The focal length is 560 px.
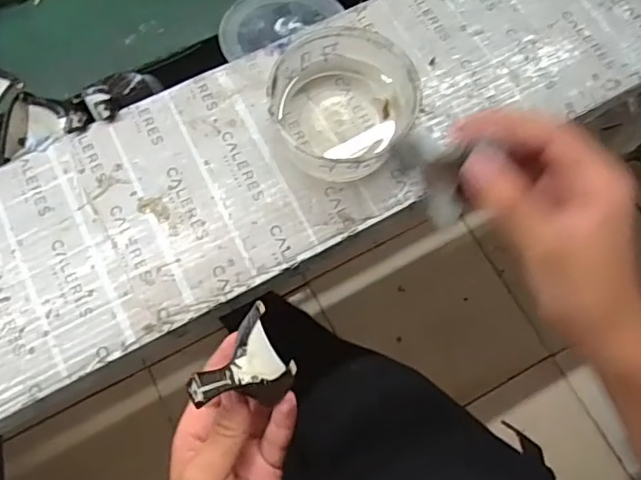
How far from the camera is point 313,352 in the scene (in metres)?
0.69

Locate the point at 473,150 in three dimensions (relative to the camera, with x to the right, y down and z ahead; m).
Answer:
(0.082, -0.049, 0.303)

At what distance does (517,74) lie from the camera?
0.51 metres

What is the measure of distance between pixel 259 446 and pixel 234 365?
0.06 metres

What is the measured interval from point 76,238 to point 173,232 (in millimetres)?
79

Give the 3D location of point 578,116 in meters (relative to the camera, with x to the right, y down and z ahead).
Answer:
(0.231, -0.112, 0.504)

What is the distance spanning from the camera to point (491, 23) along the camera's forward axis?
0.53 meters

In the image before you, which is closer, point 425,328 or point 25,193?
point 25,193

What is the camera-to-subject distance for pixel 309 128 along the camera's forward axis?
0.47 m

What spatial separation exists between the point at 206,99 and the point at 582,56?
0.35 m

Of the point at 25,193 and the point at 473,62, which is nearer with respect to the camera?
the point at 25,193

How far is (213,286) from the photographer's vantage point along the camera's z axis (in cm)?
44.6

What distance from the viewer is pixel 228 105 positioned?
0.49 metres

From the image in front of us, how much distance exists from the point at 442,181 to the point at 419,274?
947mm

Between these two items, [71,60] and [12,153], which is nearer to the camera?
[12,153]

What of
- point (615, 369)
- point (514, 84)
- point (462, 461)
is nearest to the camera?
point (615, 369)

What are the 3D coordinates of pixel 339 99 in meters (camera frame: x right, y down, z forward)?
(0.016, -0.125, 0.485)

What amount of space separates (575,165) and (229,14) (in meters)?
0.36

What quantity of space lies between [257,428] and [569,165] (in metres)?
0.24

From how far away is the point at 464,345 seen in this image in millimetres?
1228

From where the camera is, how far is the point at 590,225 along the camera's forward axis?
0.30 m

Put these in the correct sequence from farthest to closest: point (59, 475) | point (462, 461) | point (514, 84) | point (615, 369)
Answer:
point (59, 475), point (514, 84), point (462, 461), point (615, 369)

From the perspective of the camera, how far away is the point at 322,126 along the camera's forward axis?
18.70 inches
